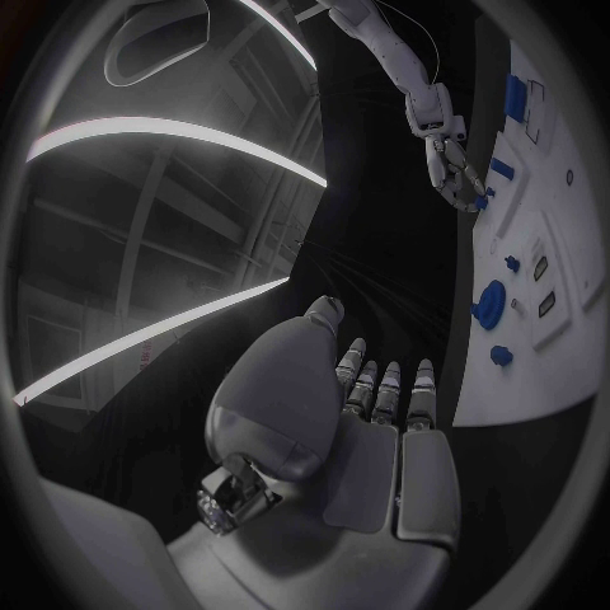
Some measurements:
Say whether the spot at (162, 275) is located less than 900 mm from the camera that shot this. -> no
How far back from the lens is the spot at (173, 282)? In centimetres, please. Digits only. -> 193.8
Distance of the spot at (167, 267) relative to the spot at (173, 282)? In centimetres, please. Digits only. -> 19.9
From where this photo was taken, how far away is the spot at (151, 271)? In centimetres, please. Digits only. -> 164.0
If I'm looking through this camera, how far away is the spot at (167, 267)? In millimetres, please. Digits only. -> 1805
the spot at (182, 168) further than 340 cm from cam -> no
